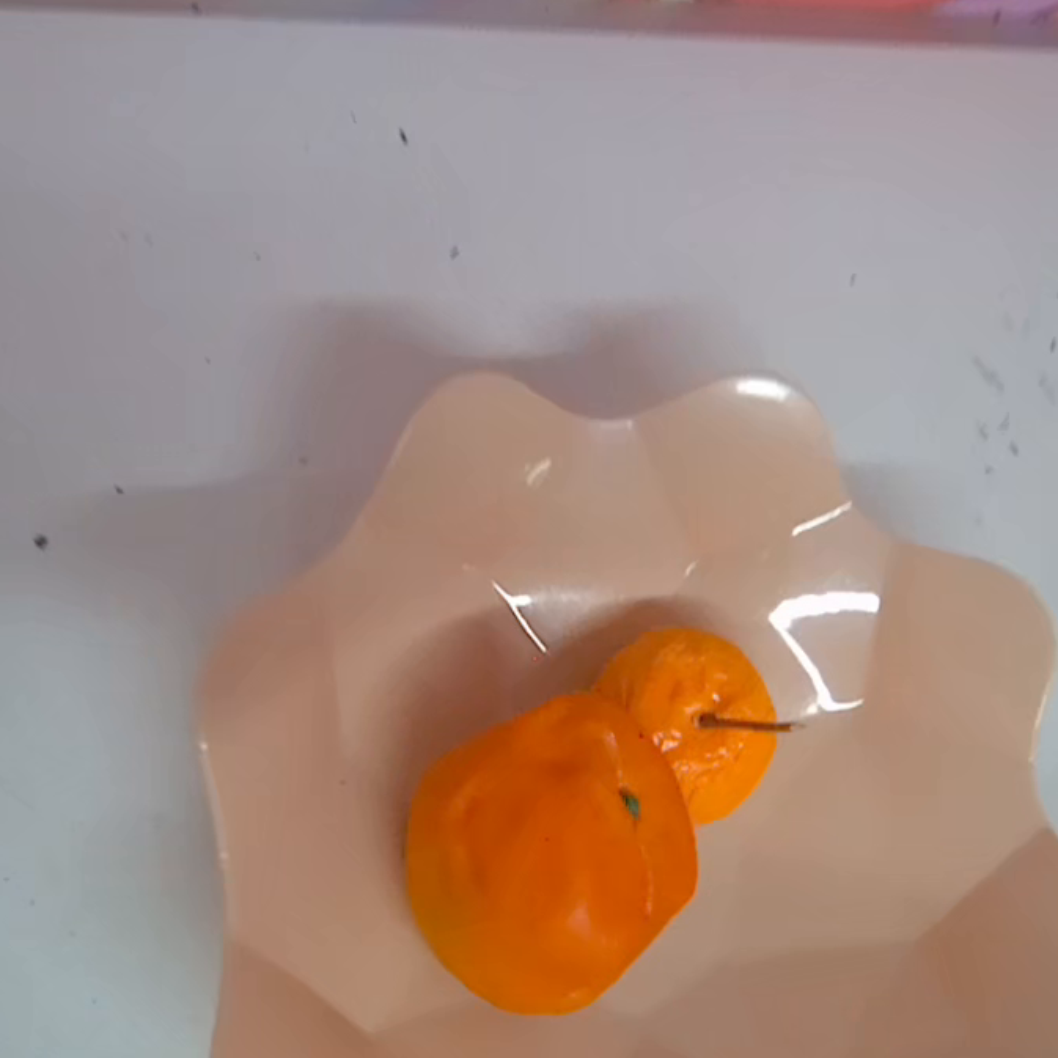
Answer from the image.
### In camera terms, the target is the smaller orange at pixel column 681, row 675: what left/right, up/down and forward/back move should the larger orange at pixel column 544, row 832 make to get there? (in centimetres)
Right by 4.1 cm, up by 3.2 cm, forward by 4.9 cm.

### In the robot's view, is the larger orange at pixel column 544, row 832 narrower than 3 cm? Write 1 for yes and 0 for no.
0

